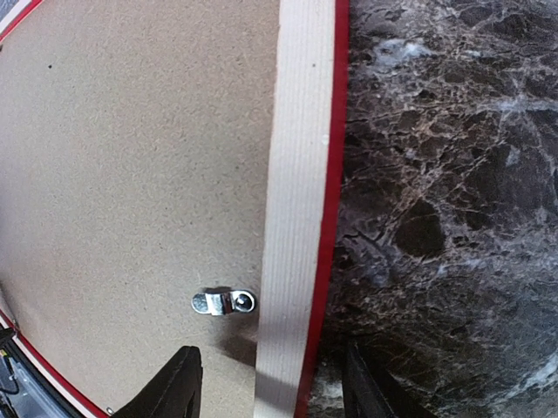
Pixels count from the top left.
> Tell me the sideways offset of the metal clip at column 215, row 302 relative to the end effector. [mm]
Left by 20 mm
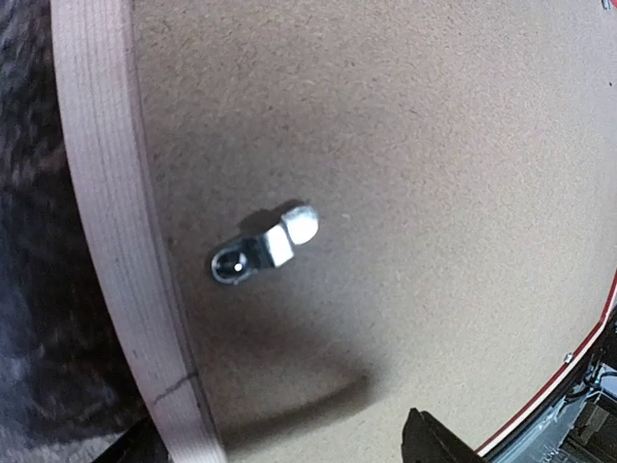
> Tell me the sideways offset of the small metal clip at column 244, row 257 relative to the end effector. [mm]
Left by 11 mm
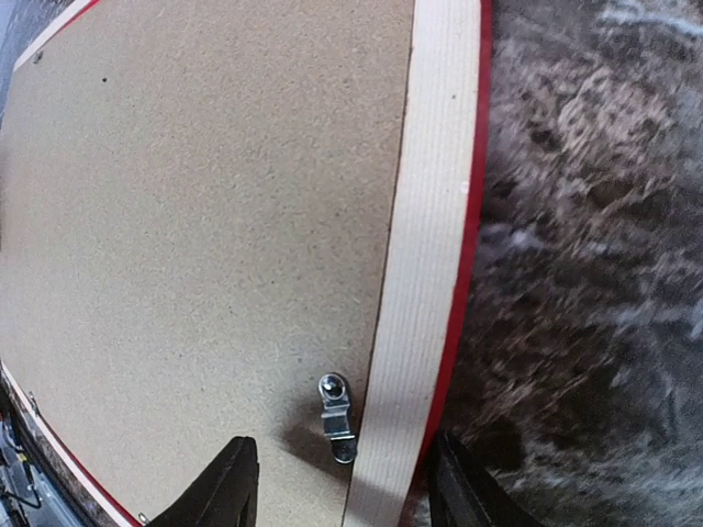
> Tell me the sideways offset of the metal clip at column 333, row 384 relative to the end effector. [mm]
Left by 3 mm
